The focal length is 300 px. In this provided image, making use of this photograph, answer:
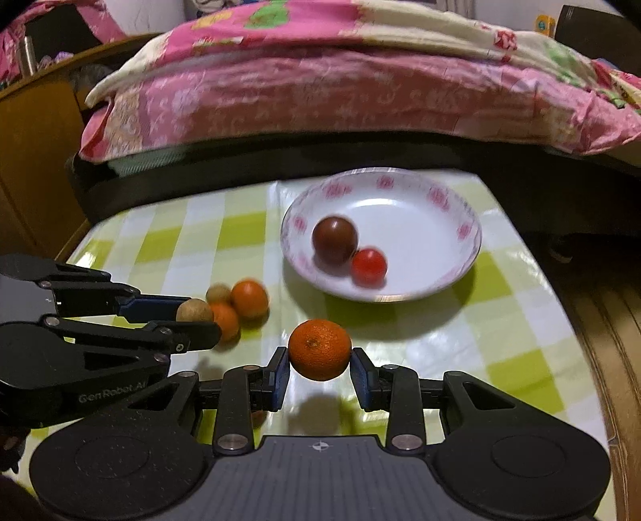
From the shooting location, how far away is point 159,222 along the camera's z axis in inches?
13.88

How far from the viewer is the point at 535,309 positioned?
0.695 feet

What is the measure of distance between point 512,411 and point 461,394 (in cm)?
1.7

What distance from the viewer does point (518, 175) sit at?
0.352 metres

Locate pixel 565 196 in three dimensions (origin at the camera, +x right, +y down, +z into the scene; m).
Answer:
(0.418, -0.150, 0.368)

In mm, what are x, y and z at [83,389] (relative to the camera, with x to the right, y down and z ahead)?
(-87, 39, 76)

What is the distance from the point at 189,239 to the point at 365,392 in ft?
0.976

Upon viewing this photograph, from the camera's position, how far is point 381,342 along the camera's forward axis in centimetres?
22.1

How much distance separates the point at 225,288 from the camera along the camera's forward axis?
0.249 meters

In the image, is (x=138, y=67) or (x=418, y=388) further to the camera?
(x=138, y=67)

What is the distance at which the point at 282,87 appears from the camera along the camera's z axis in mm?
300

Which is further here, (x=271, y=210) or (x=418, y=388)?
(x=271, y=210)

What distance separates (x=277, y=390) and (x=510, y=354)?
0.188 metres

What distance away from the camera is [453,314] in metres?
0.227

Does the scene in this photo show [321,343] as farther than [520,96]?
No

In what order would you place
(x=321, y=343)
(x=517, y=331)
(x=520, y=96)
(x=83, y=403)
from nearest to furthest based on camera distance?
(x=83, y=403)
(x=321, y=343)
(x=517, y=331)
(x=520, y=96)

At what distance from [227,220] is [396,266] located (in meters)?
0.206

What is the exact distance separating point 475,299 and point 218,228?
0.285 meters

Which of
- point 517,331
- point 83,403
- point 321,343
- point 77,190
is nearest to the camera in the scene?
point 83,403

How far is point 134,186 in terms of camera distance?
1.221 ft

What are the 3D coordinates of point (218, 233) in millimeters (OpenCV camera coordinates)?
(-121, -57, 326)

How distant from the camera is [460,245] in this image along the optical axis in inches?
9.83

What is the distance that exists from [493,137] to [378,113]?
0.163 meters
